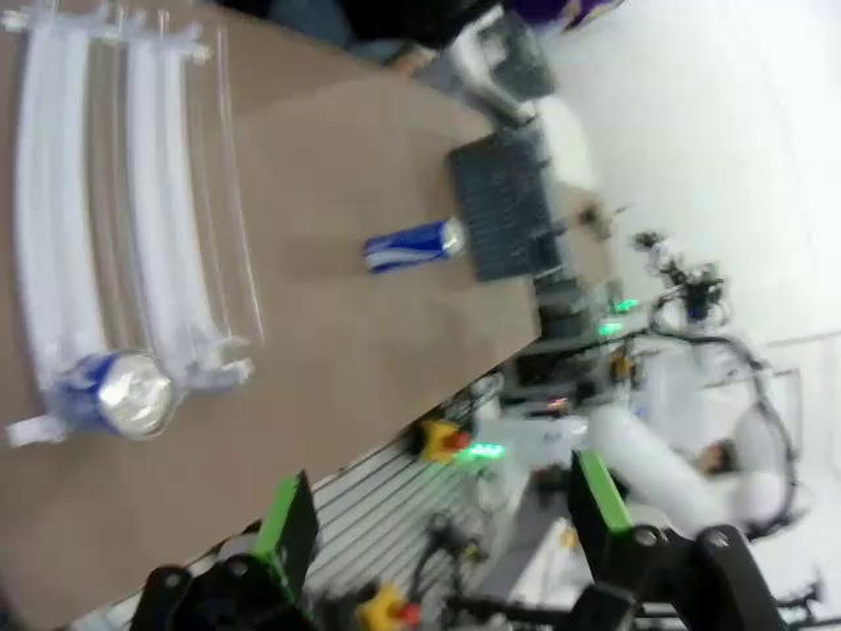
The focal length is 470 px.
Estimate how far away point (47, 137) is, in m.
0.280
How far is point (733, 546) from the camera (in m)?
0.083
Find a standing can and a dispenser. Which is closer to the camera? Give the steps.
Standing can: at (414, 243), depth ~ 60.3 cm
Dispenser: at (65, 196), depth ~ 29.9 cm
Compare the depths: 29.9 < 60.3
Closer to the camera: dispenser
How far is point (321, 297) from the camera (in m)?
0.564
